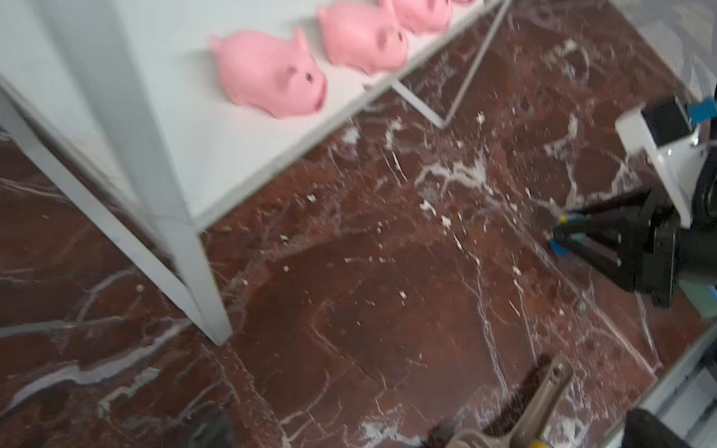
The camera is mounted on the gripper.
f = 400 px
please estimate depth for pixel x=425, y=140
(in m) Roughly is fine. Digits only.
0.41
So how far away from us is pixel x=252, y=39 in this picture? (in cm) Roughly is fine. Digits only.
18
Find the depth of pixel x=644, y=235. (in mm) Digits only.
273
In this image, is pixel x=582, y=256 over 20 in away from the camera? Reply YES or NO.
NO
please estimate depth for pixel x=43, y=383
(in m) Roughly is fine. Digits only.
0.29
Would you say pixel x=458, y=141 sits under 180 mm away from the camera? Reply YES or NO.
NO
